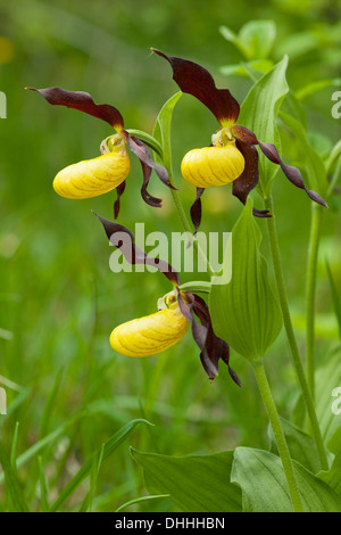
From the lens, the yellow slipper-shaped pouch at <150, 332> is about 0.374 m away.
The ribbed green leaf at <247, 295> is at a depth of 0.378 m.
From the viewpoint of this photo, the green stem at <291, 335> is 0.399 m away.
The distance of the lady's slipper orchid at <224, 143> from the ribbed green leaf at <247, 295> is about 0.069 m.
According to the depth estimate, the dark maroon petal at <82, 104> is 0.372 m from the camera.
